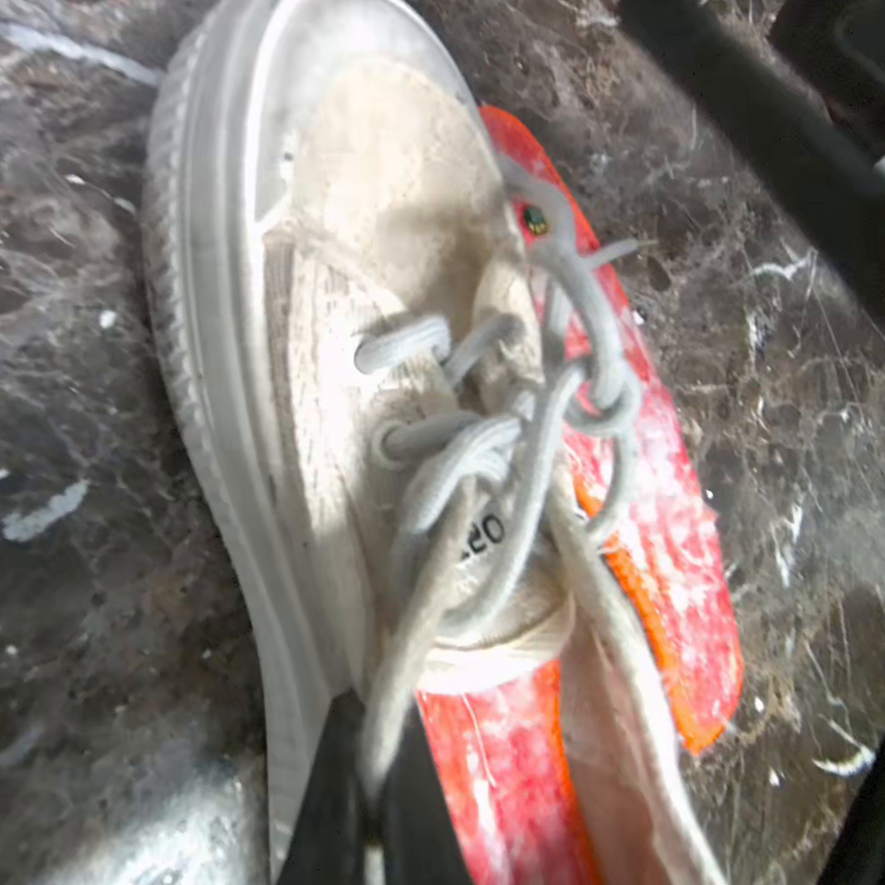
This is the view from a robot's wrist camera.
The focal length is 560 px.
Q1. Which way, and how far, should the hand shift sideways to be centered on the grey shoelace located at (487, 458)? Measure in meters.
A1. right by 0.02

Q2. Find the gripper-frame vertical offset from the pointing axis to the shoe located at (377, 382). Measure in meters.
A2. up by 0.05

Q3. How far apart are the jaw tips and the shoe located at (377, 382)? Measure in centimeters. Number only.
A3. 5

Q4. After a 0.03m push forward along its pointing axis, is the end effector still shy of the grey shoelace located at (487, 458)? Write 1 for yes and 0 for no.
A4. 0

